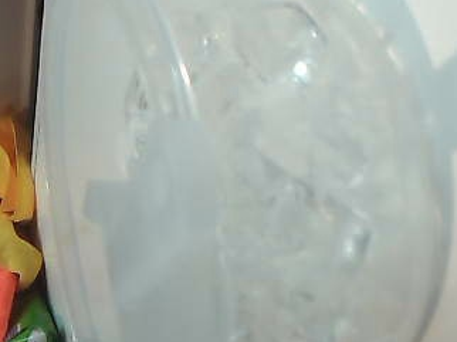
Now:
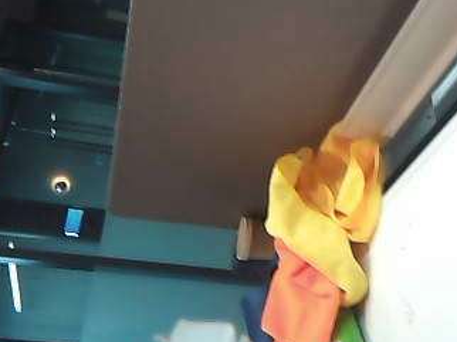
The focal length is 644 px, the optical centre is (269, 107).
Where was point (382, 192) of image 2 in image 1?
[29, 164]
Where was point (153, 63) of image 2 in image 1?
out of view
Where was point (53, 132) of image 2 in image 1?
out of view
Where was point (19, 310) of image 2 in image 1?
out of view
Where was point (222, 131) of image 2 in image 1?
out of view
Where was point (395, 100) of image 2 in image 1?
[10, 68]
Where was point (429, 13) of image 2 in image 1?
out of view
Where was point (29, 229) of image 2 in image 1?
out of view
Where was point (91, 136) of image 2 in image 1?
out of view
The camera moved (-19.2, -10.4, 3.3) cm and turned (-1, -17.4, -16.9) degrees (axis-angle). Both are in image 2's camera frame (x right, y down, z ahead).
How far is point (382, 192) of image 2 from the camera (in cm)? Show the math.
Same point in image 1: (29, 164)
Lens distortion: small
Corrected for the turn = (29, 164) rotated by (1, 17.4, 16.9) degrees = (228, 110)
Disparity in x = 228 - 382 = -154 px
Pixels from centre = 228 - 269 = -41 px
Depth = (focal length × move right - pixels from centre × move ahead) / disparity = (644 × (-19.2) - (-41) × 3.3) / (-154) = (-12364.8 - (-135.3)) / (-154) = -12229.5 / (-154) = 79.4 cm
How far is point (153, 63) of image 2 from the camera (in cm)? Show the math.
Same point in image 1: out of view, so can't triangulate
Depth ≈ 78.9 cm
